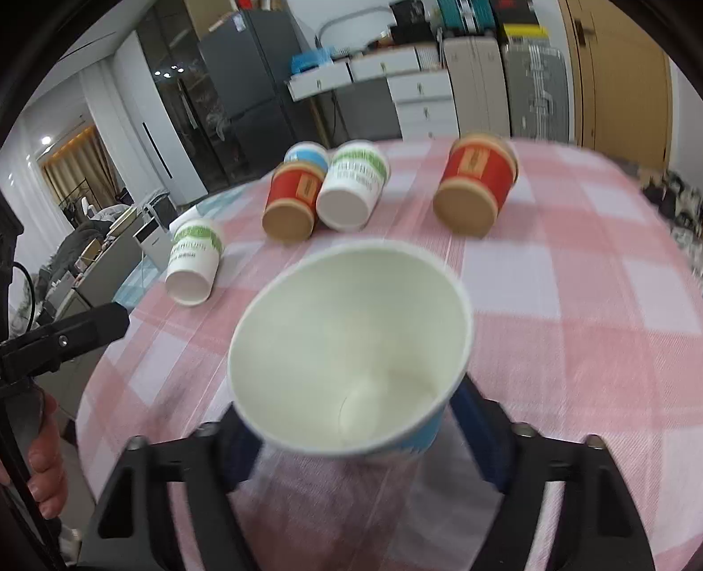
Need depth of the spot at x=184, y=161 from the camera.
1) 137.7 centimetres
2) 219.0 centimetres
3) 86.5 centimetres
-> 2
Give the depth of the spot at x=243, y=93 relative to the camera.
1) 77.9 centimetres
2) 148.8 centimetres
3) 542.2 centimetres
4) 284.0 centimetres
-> 2
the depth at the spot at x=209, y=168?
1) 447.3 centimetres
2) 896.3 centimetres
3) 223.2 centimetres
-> 3
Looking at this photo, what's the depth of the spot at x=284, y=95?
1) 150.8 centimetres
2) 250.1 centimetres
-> 1
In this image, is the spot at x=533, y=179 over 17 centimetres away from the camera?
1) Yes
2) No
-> 1
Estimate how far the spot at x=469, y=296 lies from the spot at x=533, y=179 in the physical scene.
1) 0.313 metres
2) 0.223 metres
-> 2
